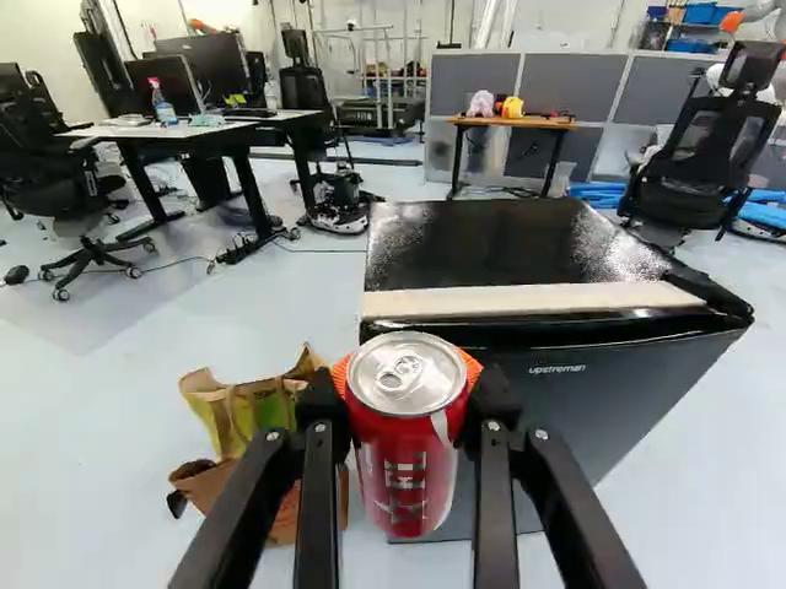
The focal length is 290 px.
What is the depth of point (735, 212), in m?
1.523
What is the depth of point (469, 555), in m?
0.788
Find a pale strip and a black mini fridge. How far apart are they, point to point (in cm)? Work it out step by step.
Pale strip: pixel (462, 301), depth ≈ 37.1 cm
Black mini fridge: pixel (609, 330), depth ≈ 35.2 cm
Gap in the image plane ≈ 17.8 cm
Depth gap = 37.1 − 35.2 = 1.9 cm
Distance = √(gap in the image plane² + depth gap²) = √(17.8² + 1.9²) = 17.9 cm
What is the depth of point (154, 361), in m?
1.317
